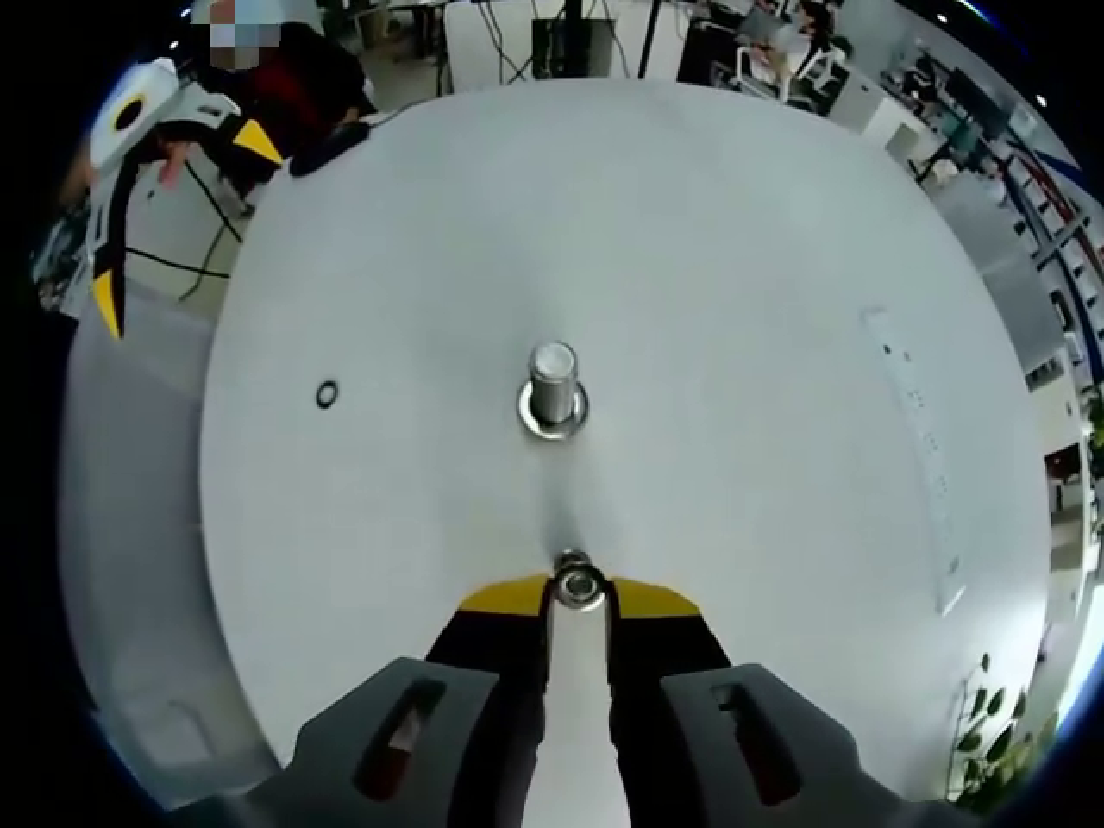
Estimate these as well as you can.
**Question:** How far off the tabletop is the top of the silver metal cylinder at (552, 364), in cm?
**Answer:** 6.6

